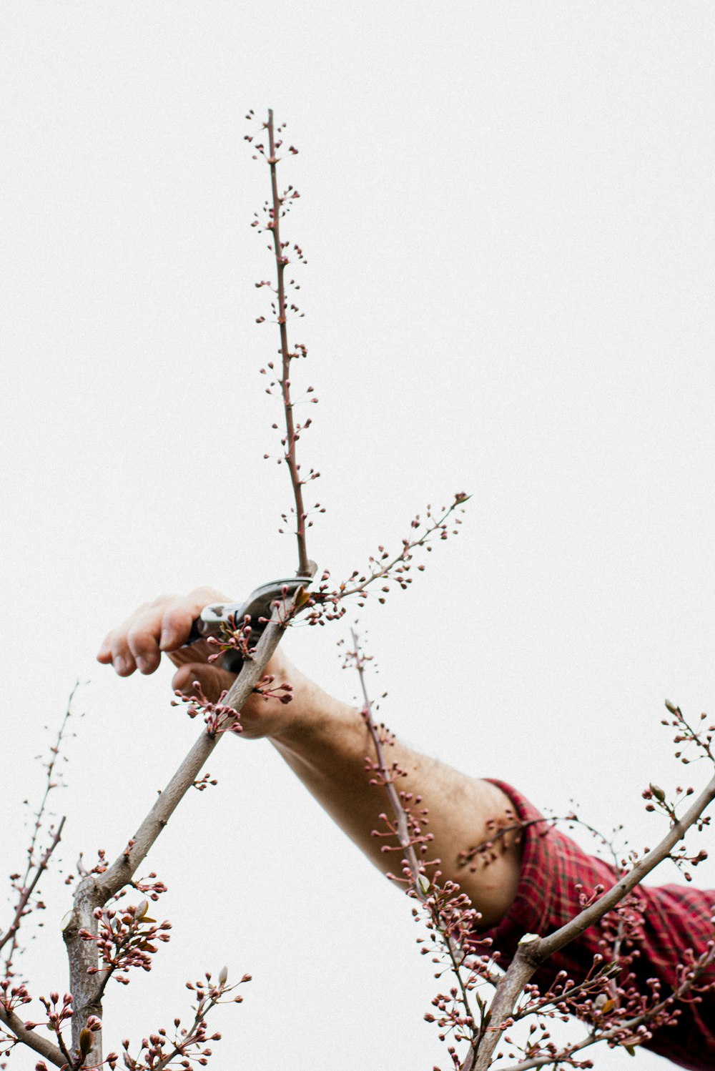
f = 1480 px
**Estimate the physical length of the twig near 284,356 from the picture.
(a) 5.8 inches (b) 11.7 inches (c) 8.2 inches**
b

